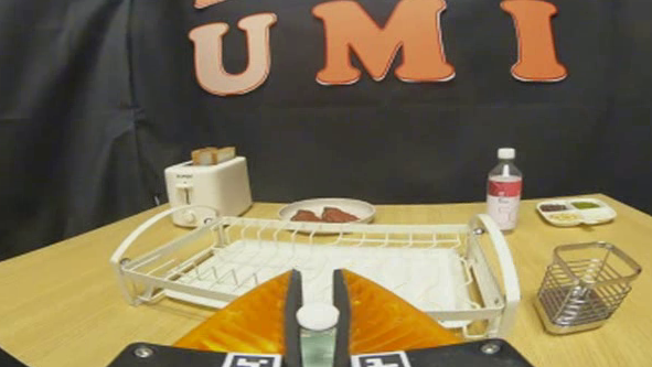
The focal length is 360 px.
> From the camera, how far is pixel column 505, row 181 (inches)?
22.6 inches.
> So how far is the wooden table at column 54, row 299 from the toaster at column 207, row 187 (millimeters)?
401 millimeters.
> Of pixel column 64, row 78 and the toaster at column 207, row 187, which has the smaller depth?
The toaster at column 207, row 187.
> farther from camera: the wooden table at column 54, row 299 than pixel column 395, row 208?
No.
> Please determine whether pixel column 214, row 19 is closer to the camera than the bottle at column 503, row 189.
No.
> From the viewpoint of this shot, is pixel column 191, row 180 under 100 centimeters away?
Yes.
